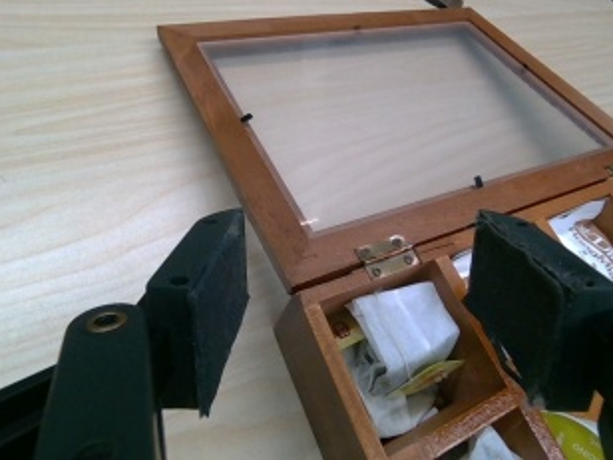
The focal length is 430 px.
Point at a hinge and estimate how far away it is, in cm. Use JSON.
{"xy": [387, 255], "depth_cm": 17.7}
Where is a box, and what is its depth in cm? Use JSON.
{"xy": [393, 124], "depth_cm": 29.2}
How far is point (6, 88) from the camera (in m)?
0.226
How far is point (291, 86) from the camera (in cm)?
28.3
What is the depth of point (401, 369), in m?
0.158
